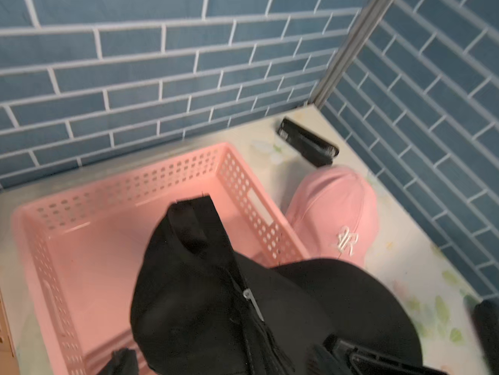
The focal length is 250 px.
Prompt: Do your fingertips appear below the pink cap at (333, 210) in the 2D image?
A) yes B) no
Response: A) yes

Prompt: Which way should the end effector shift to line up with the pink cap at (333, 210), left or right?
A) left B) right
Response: B) right

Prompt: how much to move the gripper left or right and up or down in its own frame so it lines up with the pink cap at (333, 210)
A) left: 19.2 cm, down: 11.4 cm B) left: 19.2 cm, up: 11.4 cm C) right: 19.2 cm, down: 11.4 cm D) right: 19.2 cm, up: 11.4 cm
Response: C) right: 19.2 cm, down: 11.4 cm

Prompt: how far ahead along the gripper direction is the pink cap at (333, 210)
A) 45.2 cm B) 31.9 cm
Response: B) 31.9 cm

